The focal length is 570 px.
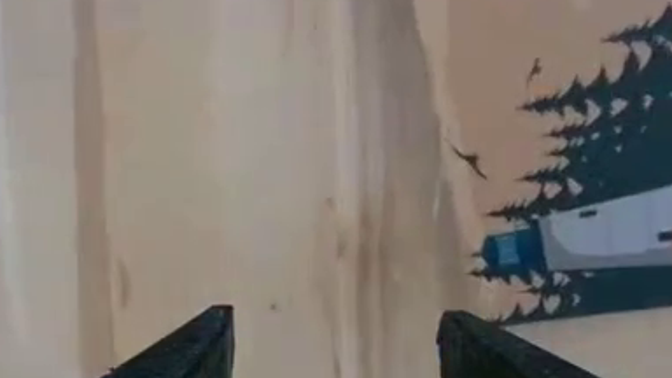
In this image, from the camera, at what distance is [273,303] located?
0.200 meters

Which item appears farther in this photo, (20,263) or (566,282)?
(20,263)

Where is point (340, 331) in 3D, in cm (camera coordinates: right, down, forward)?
(0.1, 5.0, 19.5)

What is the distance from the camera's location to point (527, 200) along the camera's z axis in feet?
0.597

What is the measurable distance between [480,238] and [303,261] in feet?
0.195

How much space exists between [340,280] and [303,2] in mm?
97

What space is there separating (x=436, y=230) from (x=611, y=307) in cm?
5.7

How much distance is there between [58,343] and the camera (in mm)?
217

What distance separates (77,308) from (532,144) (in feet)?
0.583

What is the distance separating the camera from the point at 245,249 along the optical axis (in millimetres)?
201

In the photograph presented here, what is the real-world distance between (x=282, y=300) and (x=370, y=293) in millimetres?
31

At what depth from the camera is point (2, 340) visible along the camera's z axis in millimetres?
222

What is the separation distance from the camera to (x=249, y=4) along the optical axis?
20.3cm

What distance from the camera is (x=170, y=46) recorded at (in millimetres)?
207

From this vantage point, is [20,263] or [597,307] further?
[20,263]

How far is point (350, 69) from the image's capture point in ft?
0.646

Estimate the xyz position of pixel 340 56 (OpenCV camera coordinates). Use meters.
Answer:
(0.001, -0.044, 0.197)

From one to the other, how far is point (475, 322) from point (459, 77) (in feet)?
0.360

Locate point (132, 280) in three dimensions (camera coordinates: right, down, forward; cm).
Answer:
(-7.9, 3.5, 21.0)

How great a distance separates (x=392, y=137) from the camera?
0.193 meters
